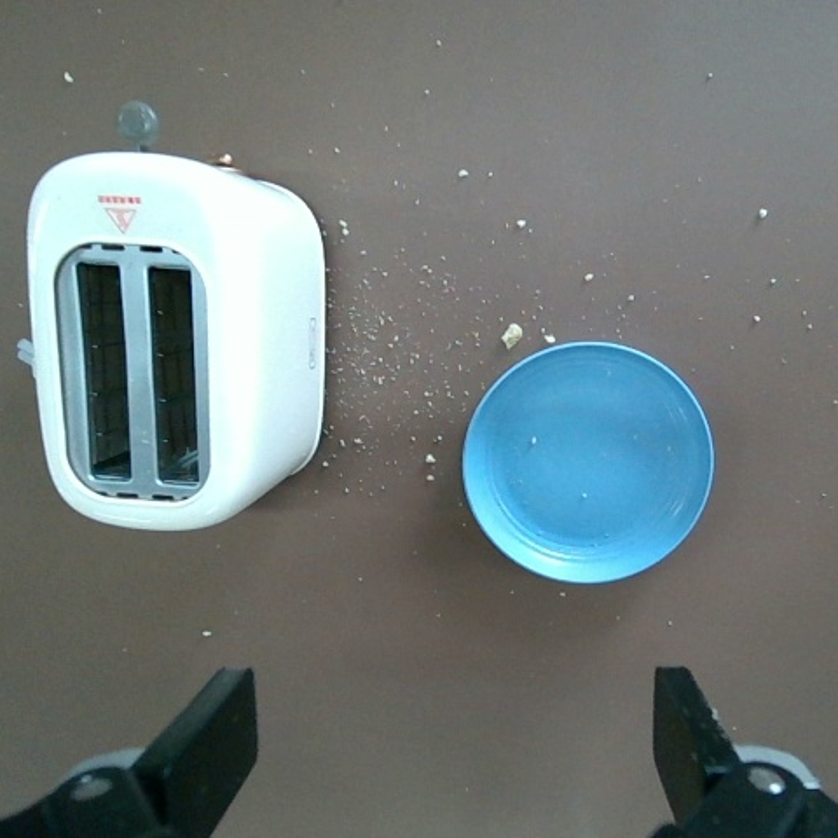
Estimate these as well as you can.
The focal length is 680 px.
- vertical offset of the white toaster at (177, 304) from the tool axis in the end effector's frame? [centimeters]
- It's 11.5 cm up.
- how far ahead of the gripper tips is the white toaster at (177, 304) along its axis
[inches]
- Looks like 10.1 in.
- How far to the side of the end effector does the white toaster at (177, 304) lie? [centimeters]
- Looks like 18.7 cm to the left.
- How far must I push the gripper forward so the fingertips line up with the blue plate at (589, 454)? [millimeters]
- The blue plate at (589, 454): 390 mm.
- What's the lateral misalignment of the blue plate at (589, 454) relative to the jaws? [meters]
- Roughly 0.082 m to the right.
